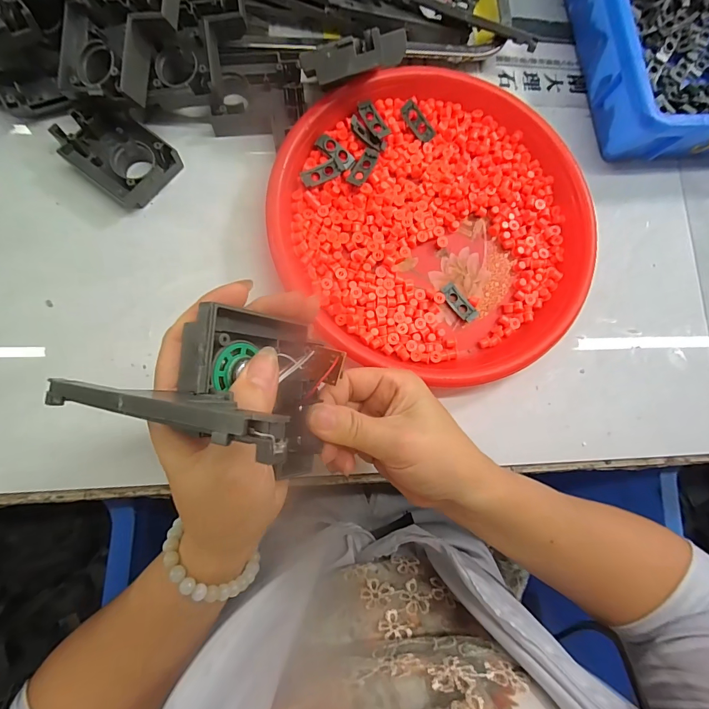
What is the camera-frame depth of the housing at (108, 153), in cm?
28.7
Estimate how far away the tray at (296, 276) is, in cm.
30.1
